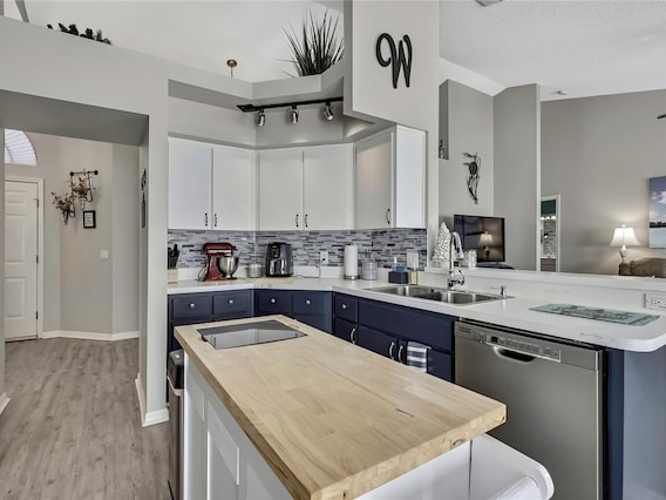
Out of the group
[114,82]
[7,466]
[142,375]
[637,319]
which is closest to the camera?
[637,319]

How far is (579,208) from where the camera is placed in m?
6.06

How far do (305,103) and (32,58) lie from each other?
1.92m

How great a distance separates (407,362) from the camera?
229cm

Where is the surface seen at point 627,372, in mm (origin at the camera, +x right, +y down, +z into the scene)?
(1108, 461, 1435)

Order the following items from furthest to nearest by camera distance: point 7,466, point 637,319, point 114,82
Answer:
point 114,82
point 7,466
point 637,319

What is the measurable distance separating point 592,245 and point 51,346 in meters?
7.82

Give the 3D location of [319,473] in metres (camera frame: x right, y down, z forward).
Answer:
(-0.02, 0.36, 0.60)

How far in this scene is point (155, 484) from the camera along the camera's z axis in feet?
6.43

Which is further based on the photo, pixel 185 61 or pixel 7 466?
pixel 185 61

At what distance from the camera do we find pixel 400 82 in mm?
2922

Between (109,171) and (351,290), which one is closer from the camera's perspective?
(351,290)

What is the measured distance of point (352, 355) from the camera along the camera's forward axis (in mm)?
1245

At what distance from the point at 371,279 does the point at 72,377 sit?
3052 mm

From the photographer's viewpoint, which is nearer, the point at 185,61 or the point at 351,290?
the point at 351,290

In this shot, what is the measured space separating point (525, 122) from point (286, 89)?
3.68 m

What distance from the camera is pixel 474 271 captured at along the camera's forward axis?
8.79 feet

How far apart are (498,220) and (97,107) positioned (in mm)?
4455

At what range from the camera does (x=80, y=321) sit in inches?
193

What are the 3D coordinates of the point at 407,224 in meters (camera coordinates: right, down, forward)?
(0.61, -0.21, 3.05)

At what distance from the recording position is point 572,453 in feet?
5.02

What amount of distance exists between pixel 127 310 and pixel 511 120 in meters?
5.92

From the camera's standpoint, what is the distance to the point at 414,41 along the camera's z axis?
9.91 feet
